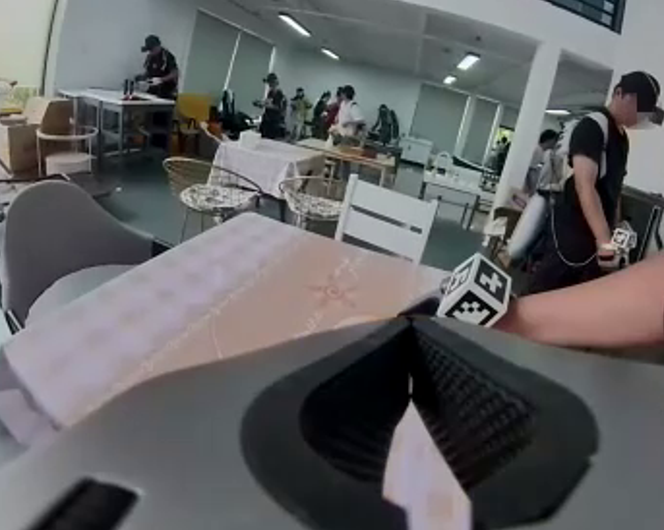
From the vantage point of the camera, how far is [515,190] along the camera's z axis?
264.7 centimetres

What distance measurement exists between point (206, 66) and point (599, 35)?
609.0cm

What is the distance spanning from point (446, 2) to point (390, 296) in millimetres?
3098

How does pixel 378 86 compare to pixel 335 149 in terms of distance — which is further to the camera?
pixel 378 86

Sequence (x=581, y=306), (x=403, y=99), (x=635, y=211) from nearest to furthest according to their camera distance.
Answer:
(x=581, y=306), (x=635, y=211), (x=403, y=99)

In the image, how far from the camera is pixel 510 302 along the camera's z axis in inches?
14.04

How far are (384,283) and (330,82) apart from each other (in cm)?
555.8

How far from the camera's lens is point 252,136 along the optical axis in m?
2.108

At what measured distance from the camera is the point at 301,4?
3282 mm

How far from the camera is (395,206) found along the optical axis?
107.6 centimetres

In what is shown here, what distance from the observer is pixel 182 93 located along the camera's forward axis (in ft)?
14.089

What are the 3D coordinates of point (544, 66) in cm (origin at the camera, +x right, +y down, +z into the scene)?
(218.2, -199.8, 201.0)

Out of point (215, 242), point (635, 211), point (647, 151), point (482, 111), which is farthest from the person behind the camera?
point (482, 111)

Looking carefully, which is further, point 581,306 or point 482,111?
point 482,111

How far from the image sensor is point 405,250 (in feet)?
3.631

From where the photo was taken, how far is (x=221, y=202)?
1564mm

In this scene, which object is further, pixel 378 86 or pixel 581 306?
pixel 378 86

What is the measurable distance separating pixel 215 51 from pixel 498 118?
5.323 metres

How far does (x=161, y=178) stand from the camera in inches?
123.30

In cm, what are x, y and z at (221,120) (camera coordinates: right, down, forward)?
(-221.0, -256.8, 511.4)

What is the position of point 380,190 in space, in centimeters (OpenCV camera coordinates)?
(17.9, -28.1, 108.5)

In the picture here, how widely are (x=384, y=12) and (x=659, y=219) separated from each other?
3846 mm

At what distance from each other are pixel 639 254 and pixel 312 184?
2.667 meters
